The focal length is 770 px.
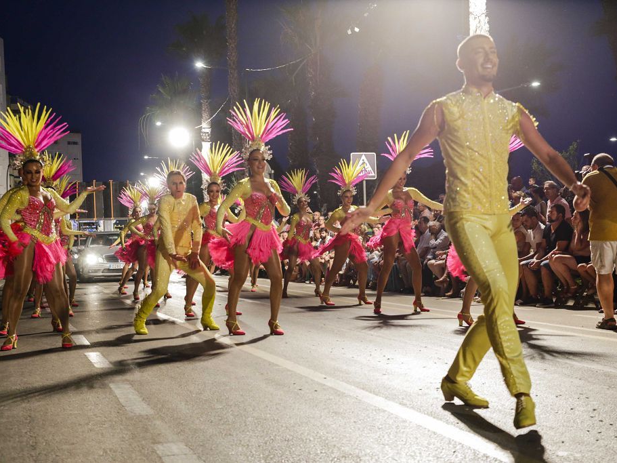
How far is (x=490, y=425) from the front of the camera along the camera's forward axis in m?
4.82

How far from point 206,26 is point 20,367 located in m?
41.8

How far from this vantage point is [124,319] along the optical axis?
1259 cm

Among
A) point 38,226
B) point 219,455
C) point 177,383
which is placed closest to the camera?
point 219,455

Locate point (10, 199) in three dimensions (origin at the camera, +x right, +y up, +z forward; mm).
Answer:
(-3427, 366, 8825)

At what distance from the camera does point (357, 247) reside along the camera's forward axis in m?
14.7

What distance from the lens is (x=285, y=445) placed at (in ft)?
14.7

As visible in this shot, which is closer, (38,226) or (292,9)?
(38,226)

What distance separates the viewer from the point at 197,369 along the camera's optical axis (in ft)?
23.7

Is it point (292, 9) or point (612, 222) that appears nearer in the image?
point (612, 222)

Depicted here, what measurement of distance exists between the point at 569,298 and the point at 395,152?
154 inches

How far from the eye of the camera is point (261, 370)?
280 inches

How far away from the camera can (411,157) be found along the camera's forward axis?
5191mm

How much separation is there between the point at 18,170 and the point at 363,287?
286 inches

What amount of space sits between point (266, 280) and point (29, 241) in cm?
1799

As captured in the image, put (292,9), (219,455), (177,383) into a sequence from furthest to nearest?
(292,9) → (177,383) → (219,455)

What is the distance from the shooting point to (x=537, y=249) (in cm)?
1373

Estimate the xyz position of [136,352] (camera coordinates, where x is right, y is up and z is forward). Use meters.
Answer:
(-1.91, -1.35, 8.52)

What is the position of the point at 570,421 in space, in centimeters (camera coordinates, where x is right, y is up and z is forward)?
(167, -121, 485)

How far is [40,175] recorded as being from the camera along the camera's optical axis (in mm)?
9167

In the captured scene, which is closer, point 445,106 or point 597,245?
point 445,106

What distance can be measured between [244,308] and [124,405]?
26.9 ft

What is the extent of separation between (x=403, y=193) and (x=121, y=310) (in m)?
5.77
